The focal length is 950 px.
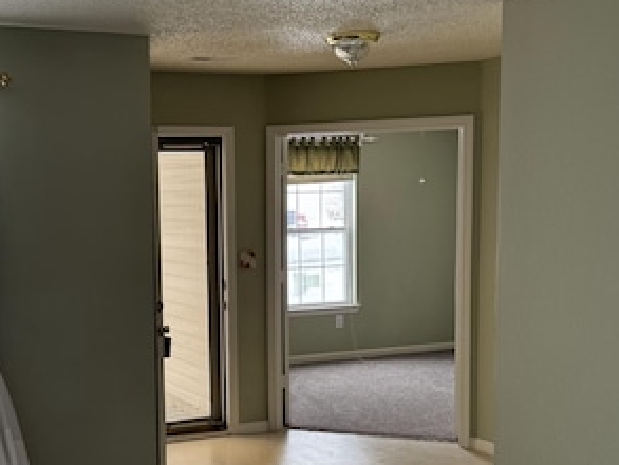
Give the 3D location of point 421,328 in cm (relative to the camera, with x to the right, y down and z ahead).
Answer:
(108, 95, 950)

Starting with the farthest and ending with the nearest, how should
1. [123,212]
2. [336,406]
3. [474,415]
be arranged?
[336,406]
[474,415]
[123,212]

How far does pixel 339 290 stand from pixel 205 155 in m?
3.27

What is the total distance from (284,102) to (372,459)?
2.36 m

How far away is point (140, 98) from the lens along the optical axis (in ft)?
15.6

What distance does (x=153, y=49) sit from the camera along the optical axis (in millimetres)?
5163

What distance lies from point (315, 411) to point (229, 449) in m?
1.25

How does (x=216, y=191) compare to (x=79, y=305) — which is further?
(x=216, y=191)

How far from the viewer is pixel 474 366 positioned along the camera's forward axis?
6016mm

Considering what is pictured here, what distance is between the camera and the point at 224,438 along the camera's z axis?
20.4ft

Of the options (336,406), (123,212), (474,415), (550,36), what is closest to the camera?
(550,36)

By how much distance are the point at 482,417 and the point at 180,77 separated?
2.85m

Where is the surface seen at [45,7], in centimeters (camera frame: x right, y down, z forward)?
(-113, -96, 402)

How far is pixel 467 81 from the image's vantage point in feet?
19.9

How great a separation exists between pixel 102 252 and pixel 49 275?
296mm

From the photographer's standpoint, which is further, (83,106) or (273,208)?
(273,208)

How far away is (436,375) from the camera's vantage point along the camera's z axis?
8499 mm

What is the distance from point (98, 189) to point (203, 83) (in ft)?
5.65

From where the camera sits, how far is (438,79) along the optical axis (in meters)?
6.10

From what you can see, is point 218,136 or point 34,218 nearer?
point 34,218

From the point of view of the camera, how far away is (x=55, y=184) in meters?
4.52

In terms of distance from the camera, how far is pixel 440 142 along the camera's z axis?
373 inches

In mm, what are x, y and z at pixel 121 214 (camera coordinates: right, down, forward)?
(-942, -91, 4703)
